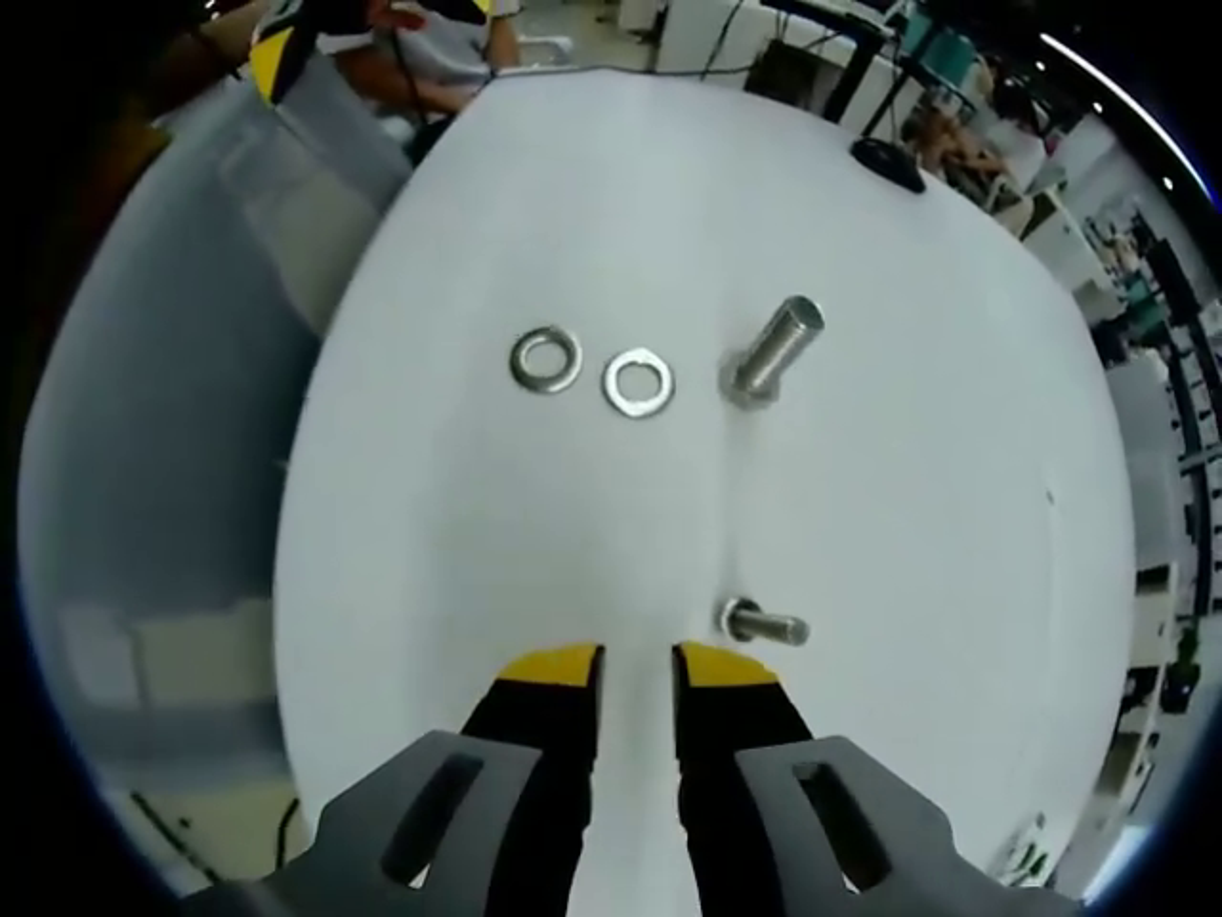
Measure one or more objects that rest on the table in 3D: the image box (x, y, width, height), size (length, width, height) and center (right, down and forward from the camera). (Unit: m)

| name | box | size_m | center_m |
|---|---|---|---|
| silver metal bolt | [716, 598, 94, 48] | [0.018, 0.013, 0.062] | [0.056, 0.061, 0.137] |
| silver metal bolt | [722, 296, 103, 113] | [0.028, 0.019, 0.066] | [0.068, -0.045, 0.165] |

